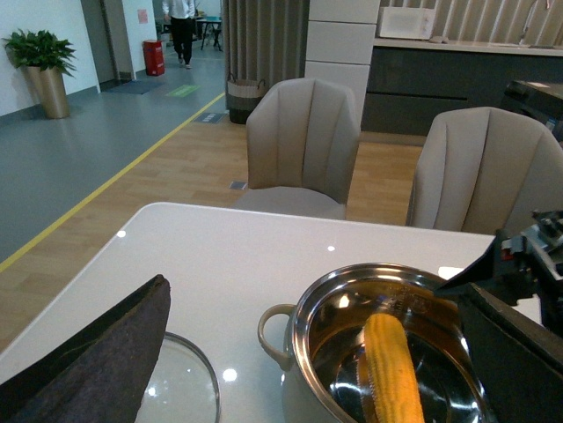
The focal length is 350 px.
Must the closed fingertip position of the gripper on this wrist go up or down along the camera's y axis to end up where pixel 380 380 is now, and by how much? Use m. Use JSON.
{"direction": "down", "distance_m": 0.137}

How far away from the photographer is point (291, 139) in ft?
4.97

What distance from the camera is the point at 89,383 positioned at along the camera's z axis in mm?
65

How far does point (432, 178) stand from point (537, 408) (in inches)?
42.53

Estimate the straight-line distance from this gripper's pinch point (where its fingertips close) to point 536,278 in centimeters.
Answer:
24.6

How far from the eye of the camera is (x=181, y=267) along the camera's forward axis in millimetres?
661

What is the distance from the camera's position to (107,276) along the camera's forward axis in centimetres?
62.9

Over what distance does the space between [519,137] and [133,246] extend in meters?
1.12

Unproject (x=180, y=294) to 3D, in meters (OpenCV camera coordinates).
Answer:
(-0.171, 0.133, 0.598)

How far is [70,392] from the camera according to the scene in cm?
6.0

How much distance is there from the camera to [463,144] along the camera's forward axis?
1.06 meters

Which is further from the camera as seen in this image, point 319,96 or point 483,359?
point 319,96

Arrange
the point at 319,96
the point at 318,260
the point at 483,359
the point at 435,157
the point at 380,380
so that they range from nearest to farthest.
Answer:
1. the point at 483,359
2. the point at 380,380
3. the point at 318,260
4. the point at 435,157
5. the point at 319,96

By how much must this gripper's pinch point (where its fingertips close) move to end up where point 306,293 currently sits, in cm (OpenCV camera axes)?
(2.0, 6.5, 29.5)

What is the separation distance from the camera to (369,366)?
0.36 m

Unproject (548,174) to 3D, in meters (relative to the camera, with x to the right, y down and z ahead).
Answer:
(0.794, -0.126, 1.031)

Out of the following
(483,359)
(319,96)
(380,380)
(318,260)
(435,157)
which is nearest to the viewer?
(483,359)

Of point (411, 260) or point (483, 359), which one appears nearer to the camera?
point (483, 359)

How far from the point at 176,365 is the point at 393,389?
11.39 inches

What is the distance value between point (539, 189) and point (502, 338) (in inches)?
48.22

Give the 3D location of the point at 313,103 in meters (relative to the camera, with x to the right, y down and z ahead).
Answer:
(0.134, -0.463, 1.441)

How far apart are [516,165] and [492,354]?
121.5 cm

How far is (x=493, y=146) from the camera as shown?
42.20 inches

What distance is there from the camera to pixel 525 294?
277 millimetres

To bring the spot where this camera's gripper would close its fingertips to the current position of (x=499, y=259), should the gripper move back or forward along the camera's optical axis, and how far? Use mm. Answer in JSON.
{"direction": "forward", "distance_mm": 192}

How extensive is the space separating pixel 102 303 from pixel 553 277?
0.59m

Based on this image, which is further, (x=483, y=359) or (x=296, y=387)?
(x=296, y=387)
